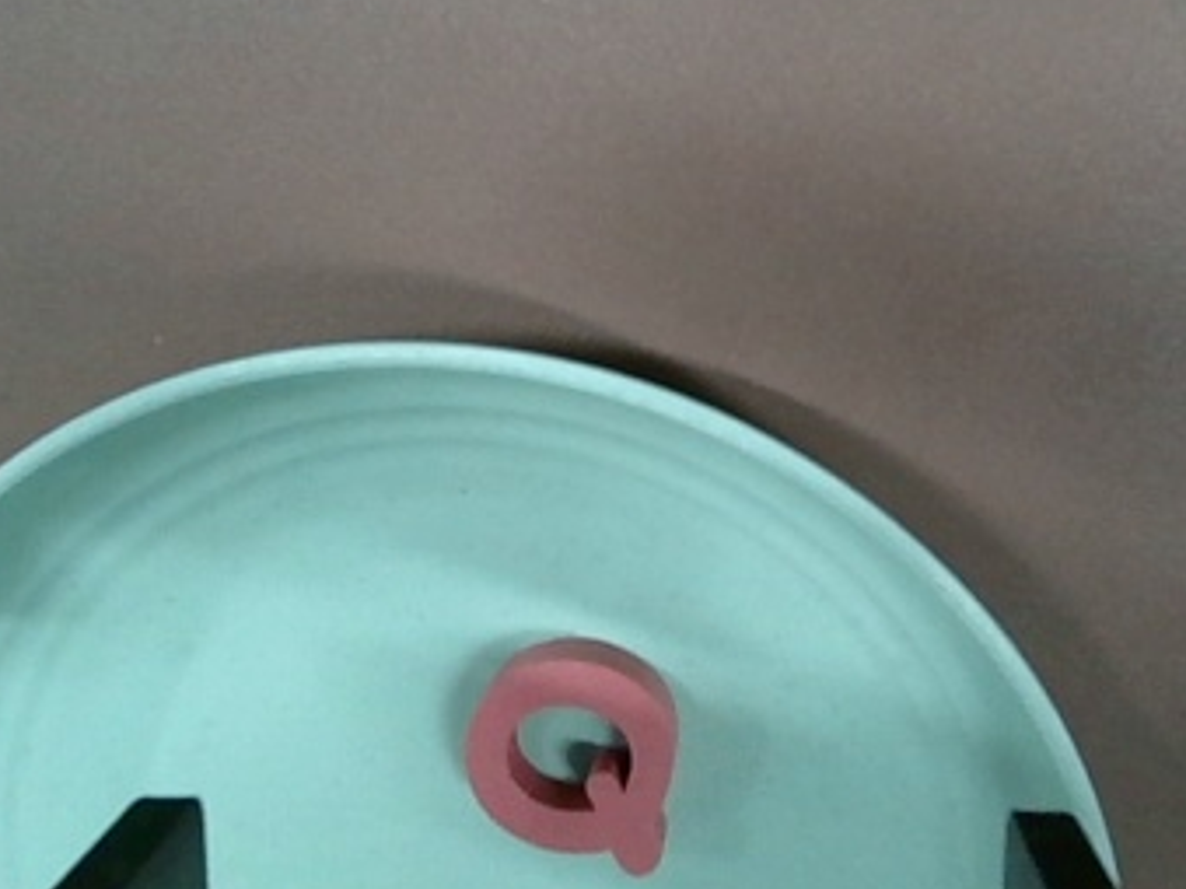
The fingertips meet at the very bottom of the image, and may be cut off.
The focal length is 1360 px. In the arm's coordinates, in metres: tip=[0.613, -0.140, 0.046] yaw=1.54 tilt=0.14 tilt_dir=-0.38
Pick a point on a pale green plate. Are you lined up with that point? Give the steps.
Pale green plate: pixel (250, 586)
Spot straight below the gripper: (638, 715)
Gap right in the picture ≈ -0.060 m
Gap up in the picture ≈ 0.018 m
Picture right, in the arm's axes = (cos(yaw), sin(yaw)) = (cos(1.54), sin(1.54)) = (0.031, 1.000)
Picture up, in the arm's axes = (-sin(yaw), cos(yaw)) = (-1.000, 0.031)
Move = gap right × picture right + gap up × picture up = -0.060 × (0.031, 1.000) + 0.018 × (-1.000, 0.031) = (-0.020, -0.059) m
Goal = tip + move = (0.613, -0.140) + (-0.020, -0.059) = (0.593, -0.199) m
Distance to move = √((-0.020)² + (-0.059)²) = 0.062 m
Lined up (within 0.02 m)? 0.062 ≥ 0.02, so no
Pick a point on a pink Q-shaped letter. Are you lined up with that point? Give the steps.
Pink Q-shaped letter: pixel (617, 813)
Spot straight below the gripper: (638, 715)
Gap right in the picture ≈ -0.003 m
Gap up in the picture ≈ -0.017 m
Picture right, in the arm's axes = (cos(yaw), sin(yaw)) = (cos(1.54), sin(1.54)) = (0.031, 1.000)
Picture up, in the arm's axes = (-sin(yaw), cos(yaw)) = (-1.000, 0.031)
Move = gap right × picture right + gap up × picture up = -0.003 × (0.031, 1.000) + (-0.017) × (-1.000, 0.031) = (0.017, -0.004) m
Goal = tip + move = (0.613, -0.140) + (0.017, -0.004) = (0.630, -0.144) m
Distance to move = √(0.017² + (-0.004)²) = 0.017 m
Lined up (within 0.02 m)? 0.017 < 0.02, so yes
